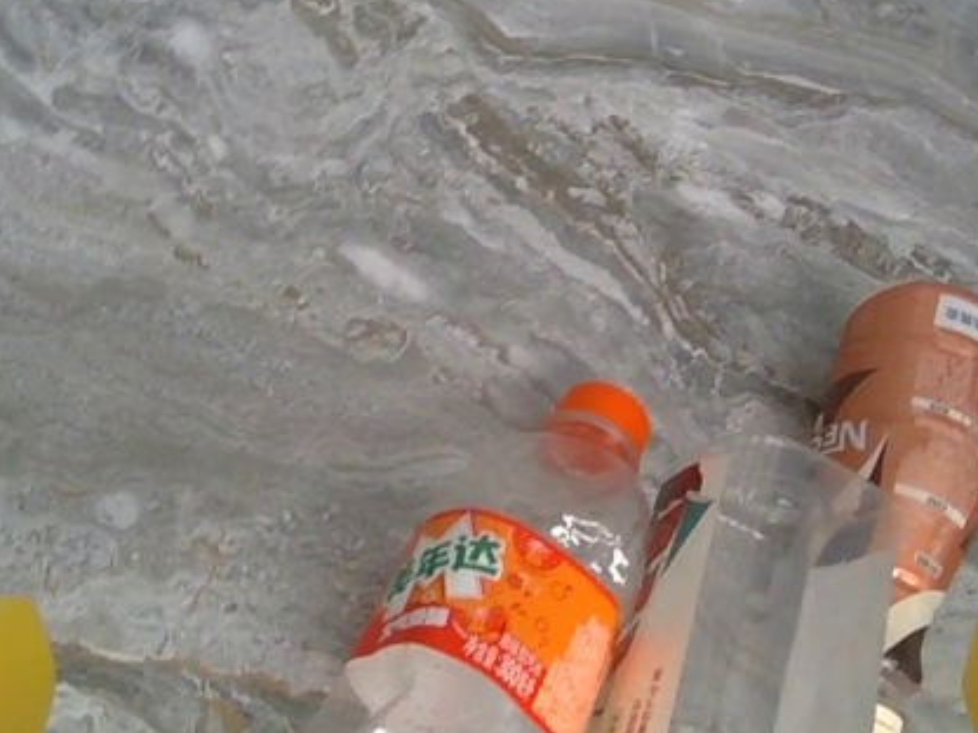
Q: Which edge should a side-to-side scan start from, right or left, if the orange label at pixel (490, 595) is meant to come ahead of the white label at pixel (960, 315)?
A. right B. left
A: B
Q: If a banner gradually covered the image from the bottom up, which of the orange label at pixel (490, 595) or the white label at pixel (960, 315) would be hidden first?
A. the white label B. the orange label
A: B
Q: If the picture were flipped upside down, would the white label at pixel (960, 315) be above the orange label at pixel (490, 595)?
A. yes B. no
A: B
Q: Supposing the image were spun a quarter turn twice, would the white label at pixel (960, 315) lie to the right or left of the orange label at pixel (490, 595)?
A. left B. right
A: A
